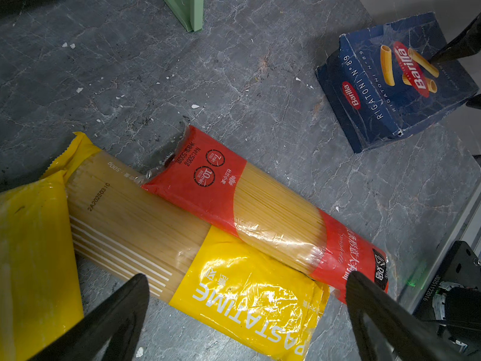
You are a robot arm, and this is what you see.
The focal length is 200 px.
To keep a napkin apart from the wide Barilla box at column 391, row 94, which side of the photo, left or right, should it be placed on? Left
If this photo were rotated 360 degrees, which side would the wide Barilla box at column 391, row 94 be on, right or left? Right
